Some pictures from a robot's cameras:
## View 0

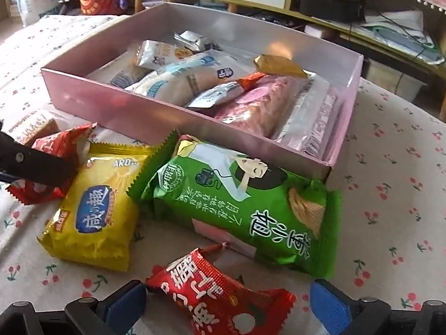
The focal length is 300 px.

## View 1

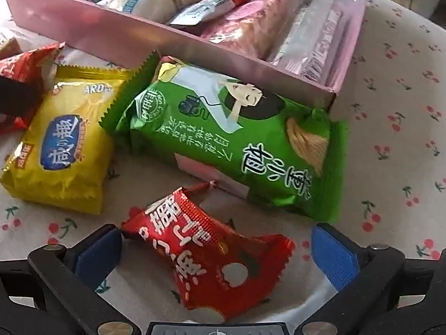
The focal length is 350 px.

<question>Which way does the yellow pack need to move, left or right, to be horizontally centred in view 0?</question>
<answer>right</answer>
